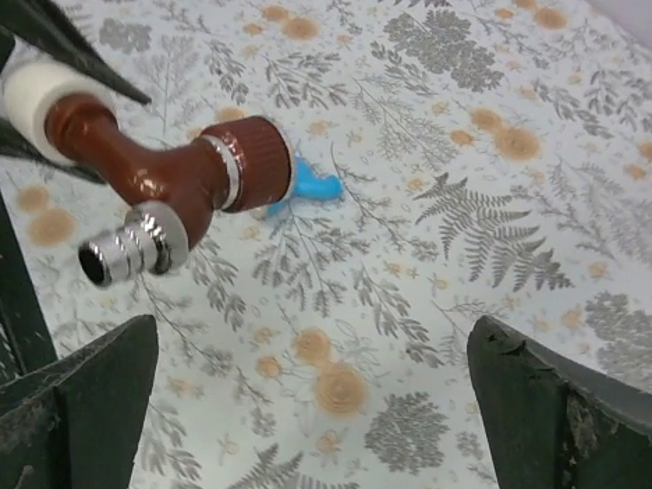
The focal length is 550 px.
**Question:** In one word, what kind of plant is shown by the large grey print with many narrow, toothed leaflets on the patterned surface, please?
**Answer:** Fern

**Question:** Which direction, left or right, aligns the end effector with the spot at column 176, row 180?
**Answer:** Left

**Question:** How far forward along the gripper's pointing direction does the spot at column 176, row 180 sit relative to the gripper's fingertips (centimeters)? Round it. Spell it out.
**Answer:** Six centimetres

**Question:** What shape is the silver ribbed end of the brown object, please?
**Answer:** A short, hollow cylinder

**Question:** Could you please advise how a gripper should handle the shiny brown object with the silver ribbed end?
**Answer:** Grip it firmly but gently around its brown body, since the glossy surface may be slippery.

